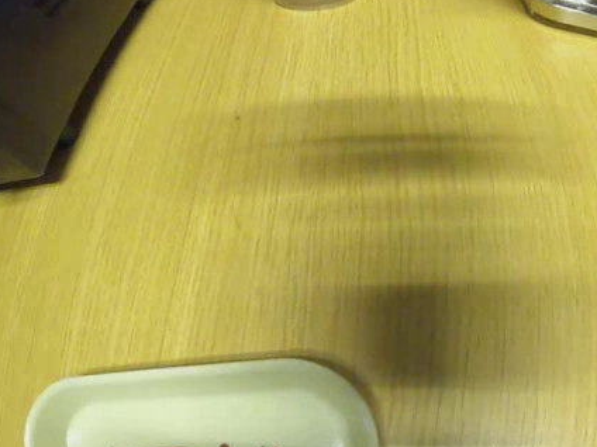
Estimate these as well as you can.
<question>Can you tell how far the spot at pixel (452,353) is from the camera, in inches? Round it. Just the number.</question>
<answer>6</answer>
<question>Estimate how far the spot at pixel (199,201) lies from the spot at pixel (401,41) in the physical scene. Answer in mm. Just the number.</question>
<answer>146</answer>
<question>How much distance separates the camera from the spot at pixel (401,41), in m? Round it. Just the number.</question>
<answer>0.23</answer>
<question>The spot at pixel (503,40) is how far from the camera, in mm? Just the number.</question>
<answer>214</answer>
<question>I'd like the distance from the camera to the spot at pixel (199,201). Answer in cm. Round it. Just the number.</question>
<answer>22</answer>
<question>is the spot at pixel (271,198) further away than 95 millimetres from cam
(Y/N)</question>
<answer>Y</answer>
